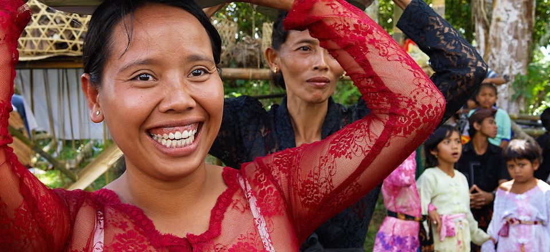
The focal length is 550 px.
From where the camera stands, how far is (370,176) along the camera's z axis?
1.58 meters

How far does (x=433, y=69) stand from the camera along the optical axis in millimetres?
2059

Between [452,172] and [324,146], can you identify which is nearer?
[324,146]

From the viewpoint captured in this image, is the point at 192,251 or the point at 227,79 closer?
the point at 192,251

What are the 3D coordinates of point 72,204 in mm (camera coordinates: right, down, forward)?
(-540, 208, 1473)

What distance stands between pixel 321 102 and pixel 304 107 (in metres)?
0.09

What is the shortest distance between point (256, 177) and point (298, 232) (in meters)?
0.21

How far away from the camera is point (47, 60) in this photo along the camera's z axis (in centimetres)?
394

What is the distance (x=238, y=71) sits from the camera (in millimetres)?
4578

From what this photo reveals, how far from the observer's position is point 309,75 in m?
2.50

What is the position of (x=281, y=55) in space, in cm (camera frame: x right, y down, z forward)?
(3, -34, 266)

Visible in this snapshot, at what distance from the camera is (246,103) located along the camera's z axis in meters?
2.51

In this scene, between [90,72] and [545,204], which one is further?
[545,204]

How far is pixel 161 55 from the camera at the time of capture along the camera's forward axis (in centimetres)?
145

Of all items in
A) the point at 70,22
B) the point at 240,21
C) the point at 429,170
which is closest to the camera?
the point at 70,22

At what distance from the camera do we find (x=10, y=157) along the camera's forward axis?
128 cm

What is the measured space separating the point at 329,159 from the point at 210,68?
0.42 meters

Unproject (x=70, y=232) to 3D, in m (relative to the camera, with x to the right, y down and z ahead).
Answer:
(-0.53, 0.28, 1.43)

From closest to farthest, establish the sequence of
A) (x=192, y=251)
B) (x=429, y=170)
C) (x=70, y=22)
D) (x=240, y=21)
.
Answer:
1. (x=192, y=251)
2. (x=70, y=22)
3. (x=429, y=170)
4. (x=240, y=21)

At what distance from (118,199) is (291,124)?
1.13 meters

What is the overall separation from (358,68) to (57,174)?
28.3ft

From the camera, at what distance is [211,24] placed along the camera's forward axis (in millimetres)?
1673

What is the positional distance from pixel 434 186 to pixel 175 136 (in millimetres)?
3277
